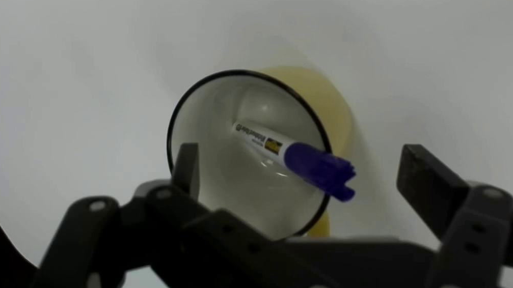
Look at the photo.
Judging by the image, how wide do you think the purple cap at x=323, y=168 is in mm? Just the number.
15
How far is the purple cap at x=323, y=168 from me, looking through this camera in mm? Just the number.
161
